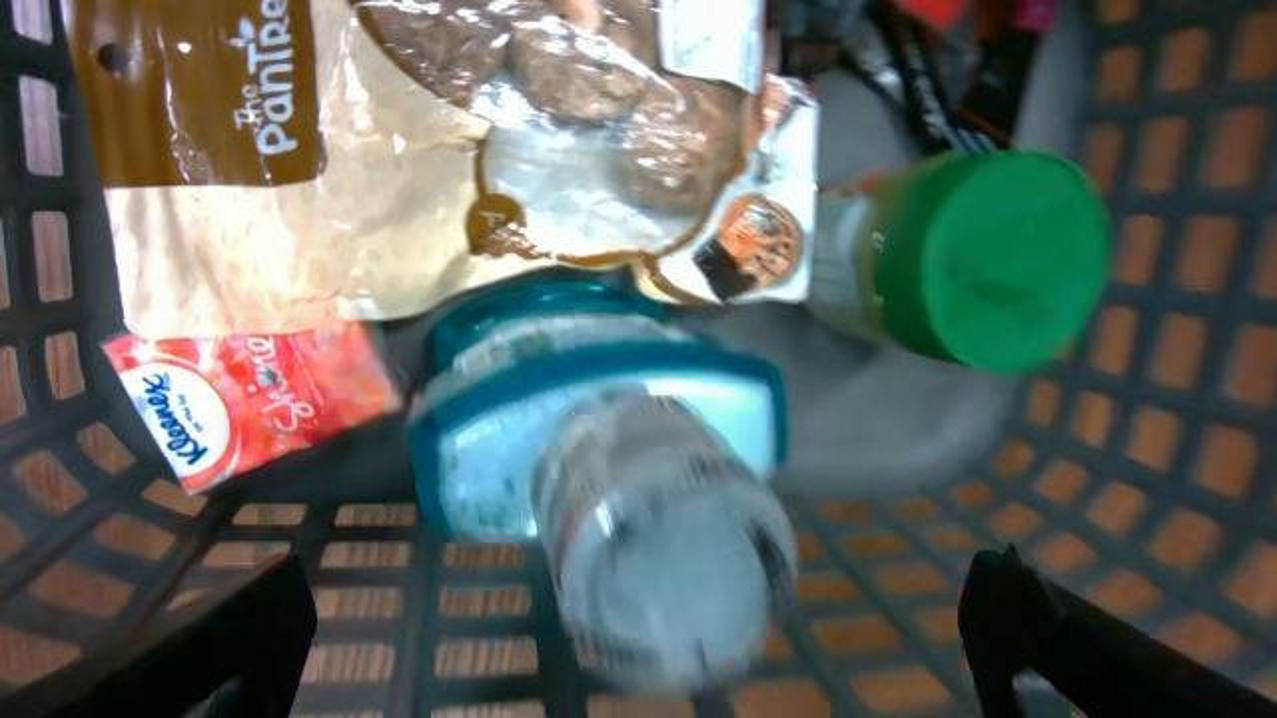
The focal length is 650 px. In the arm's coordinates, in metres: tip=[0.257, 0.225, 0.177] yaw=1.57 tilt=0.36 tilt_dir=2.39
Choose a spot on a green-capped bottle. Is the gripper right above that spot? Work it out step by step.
Green-capped bottle: at (992, 262)
Where the gripper would land: (632, 589)
Gap right in the image ≈ 0.124 m
Gap up in the image ≈ 0.045 m
Image right, in the arm's axes = (cos(yaw), sin(yaw)) = (cos(1.57), sin(1.57)) = (0.001, 1.000)
Image up, in the arm's axes = (-sin(yaw), cos(yaw)) = (-1.000, 0.001)
Move = gap right · image right + gap up · image up = 0.124 · (0.001, 1.000) + 0.045 · (-1.000, 0.001) = (-0.045, 0.124) m
New position = tip + move = (0.257, 0.225) + (-0.045, 0.124) = (0.212, 0.349) m
Distance to move = √((-0.045)² + 0.124²) = 0.132 m
Lined up (within 0.02 m)? 0.132 ≥ 0.02, so no
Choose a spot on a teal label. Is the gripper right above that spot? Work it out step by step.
Teal label: at (475, 463)
Where the gripper would land: (632, 589)
Gap right in the image ≈ -0.022 m
Gap up in the image ≈ 0.012 m
Image right, in the arm's axes = (cos(yaw), sin(yaw)) = (cos(1.57), sin(1.57)) = (0.001, 1.000)
Image up, in the arm's axes = (-sin(yaw), cos(yaw)) = (-1.000, 0.001)
Move = gap right · image right + gap up · image up = -0.022 · (0.001, 1.000) + 0.012 · (-1.000, 0.001) = (-0.012, -0.022) m
New position = tip + move = (0.257, 0.225) + (-0.012, -0.022) = (0.245, 0.203) m
Distance to move = √((-0.012)² + (-0.022)²) = 0.025 m
Lined up (within 0.02 m)? 0.025 ≥ 0.02, so no
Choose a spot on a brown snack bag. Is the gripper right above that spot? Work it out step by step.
Brown snack bag: at (402, 140)
Where the gripper would land: (632, 589)
Gap right in the image ≈ -0.040 m
Gap up in the image ≈ 0.078 m
Image right, in the arm's axes = (cos(yaw), sin(yaw)) = (cos(1.57), sin(1.57)) = (0.001, 1.000)
Image up, in the arm's axes = (-sin(yaw), cos(yaw)) = (-1.000, 0.001)
Move = gap right · image right + gap up · image up = -0.040 · (0.001, 1.000) + 0.078 · (-1.000, 0.001) = (-0.078, -0.040) m
New position = tip + move = (0.257, 0.225) + (-0.078, -0.040) = (0.179, 0.185) m
Distance to move = √((-0.078)² + (-0.040)²) = 0.088 m
Lined up (within 0.02 m)? 0.088 ≥ 0.02, so no
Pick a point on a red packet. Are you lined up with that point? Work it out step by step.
Red packet: at (242, 401)
Where the gripper would land: (632, 589)
Gap right in the image ≈ -0.091 m
Gap up in the image ≈ 0.000 m
Image right, in the arm's axes = (cos(yaw), sin(yaw)) = (cos(1.57), sin(1.57)) = (0.001, 1.000)
Image up, in the arm's axes = (-sin(yaw), cos(yaw)) = (-1.000, 0.001)
Move = gap right · image right + gap up · image up = -0.091 · (0.001, 1.000) + 0.000 · (-1.000, 0.001) = (0.000, -0.091) m
New position = tip + move = (0.257, 0.225) + (0.000, -0.091) = (0.257, 0.134) m
Distance to move = √(0.000² + (-0.091)²) = 0.091 m
Lined up (within 0.02 m)? 0.091 ≥ 0.02, so no
